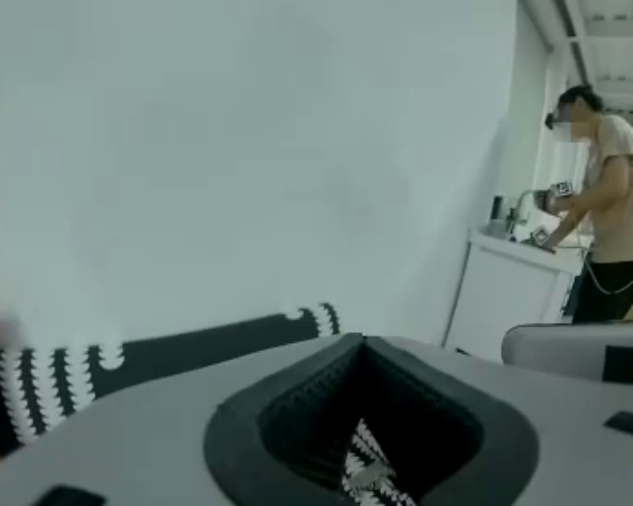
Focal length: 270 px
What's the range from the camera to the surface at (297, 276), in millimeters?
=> 663
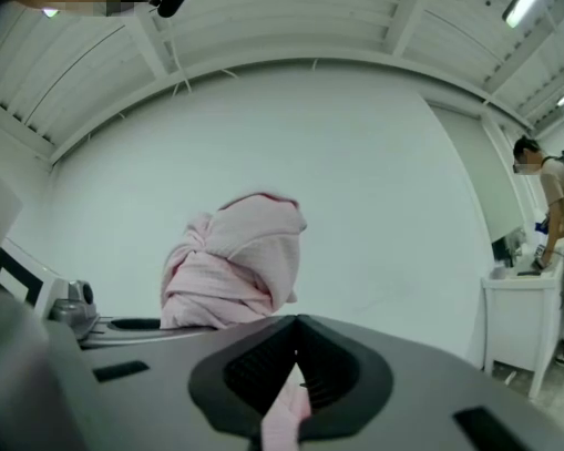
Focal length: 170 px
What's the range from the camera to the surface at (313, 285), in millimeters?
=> 675
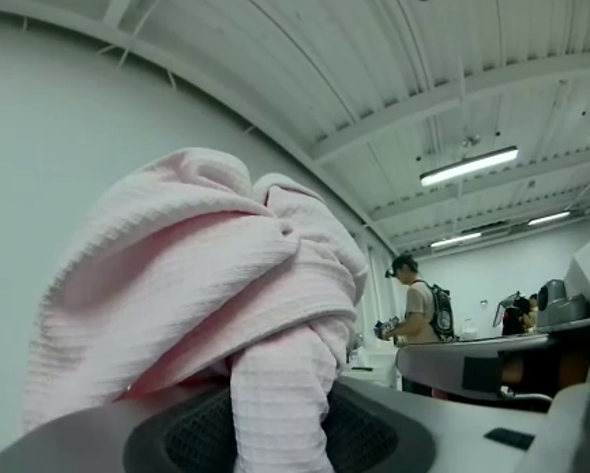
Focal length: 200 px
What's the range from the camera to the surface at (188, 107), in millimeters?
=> 1155
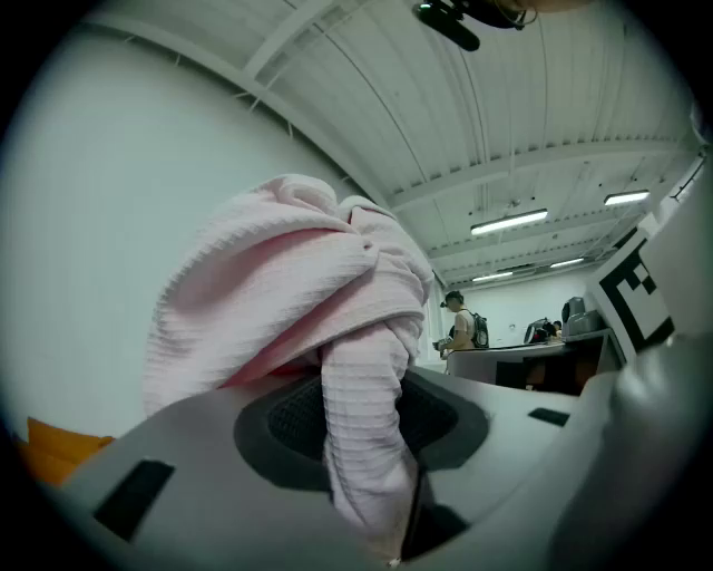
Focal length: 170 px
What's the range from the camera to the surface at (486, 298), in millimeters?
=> 3918
